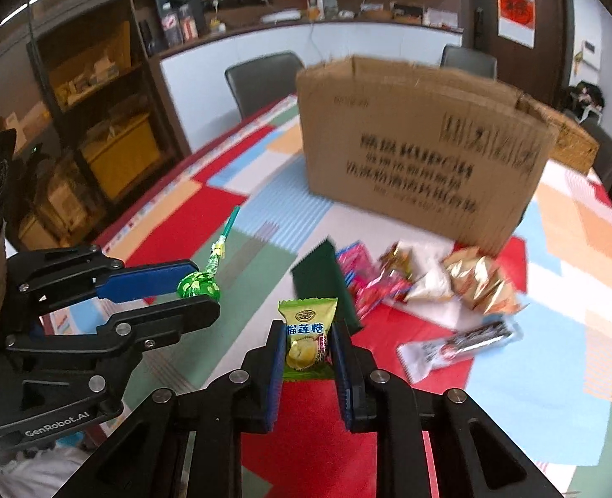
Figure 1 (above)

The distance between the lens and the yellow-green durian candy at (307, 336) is 10.5 cm.
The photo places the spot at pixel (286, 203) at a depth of 31.1 cm.
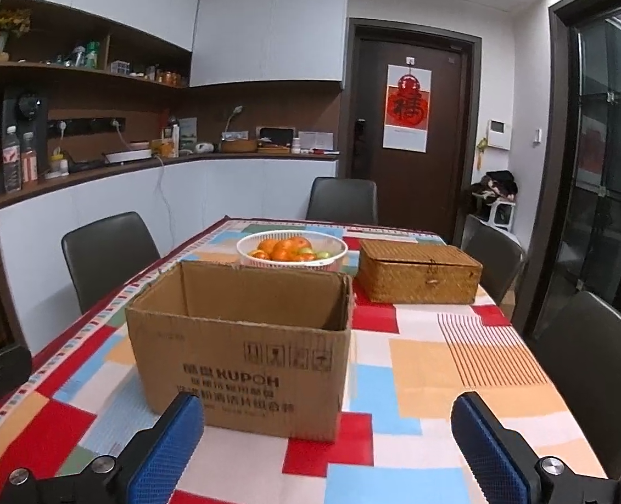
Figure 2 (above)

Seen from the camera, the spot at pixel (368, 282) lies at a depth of 69.9 cm.
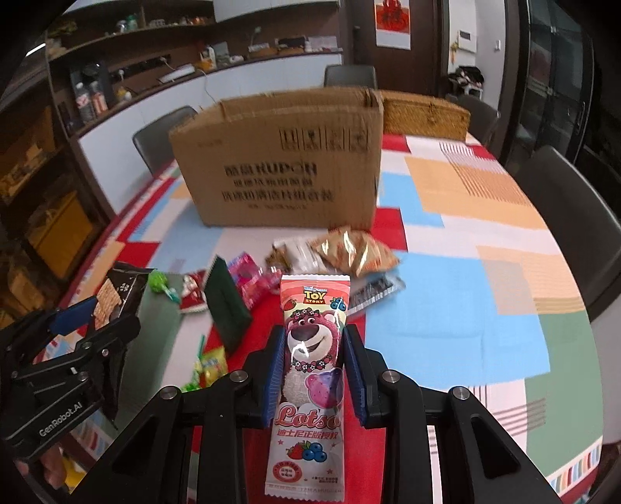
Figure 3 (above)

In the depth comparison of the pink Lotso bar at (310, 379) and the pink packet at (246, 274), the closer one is the pink Lotso bar.
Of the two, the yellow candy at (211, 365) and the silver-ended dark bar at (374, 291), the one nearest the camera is the yellow candy.
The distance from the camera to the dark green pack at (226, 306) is 20.3 cm.
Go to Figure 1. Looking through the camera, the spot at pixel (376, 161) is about 22.4 cm away.
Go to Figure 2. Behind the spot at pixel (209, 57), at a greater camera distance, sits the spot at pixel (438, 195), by 57.0 cm.
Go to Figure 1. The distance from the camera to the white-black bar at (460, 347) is 15.8 cm.
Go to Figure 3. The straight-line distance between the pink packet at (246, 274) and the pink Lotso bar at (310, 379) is 14.6 cm.
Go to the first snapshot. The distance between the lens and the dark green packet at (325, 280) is 20.0 cm.
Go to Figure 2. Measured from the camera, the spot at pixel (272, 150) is 219.2 cm away.
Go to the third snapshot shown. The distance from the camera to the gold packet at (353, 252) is 22.8 cm.
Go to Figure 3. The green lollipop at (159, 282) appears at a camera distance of 24.1 cm.
